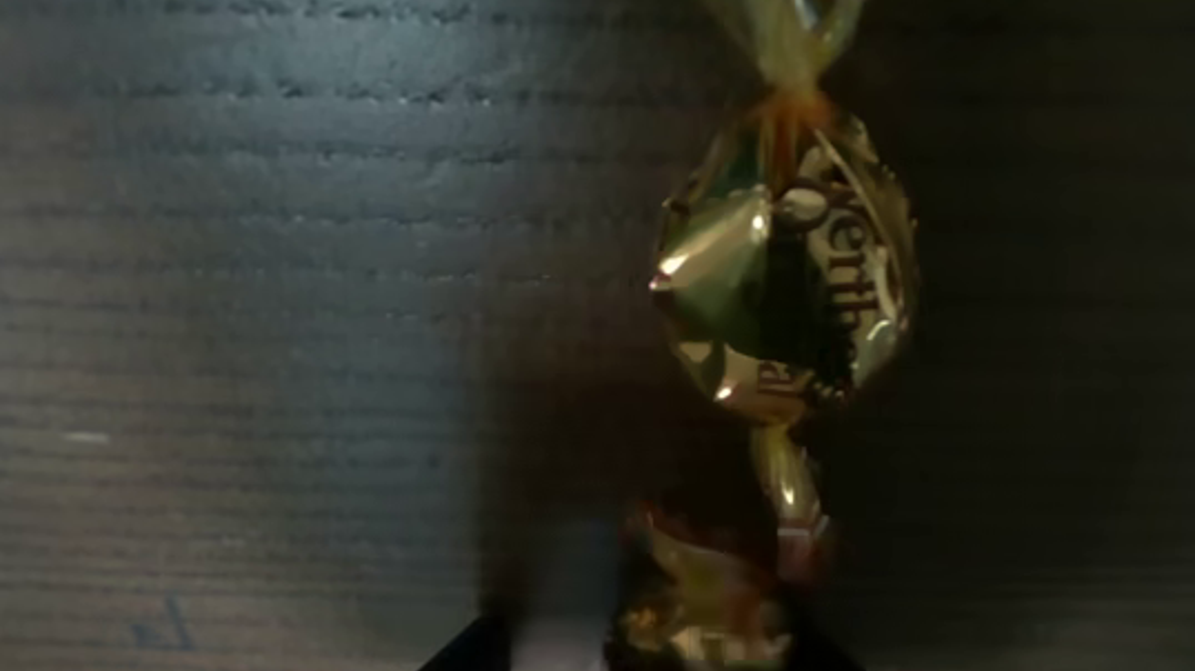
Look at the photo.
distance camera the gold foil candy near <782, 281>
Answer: ~5.5 cm
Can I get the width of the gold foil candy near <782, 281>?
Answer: ~2.0 cm
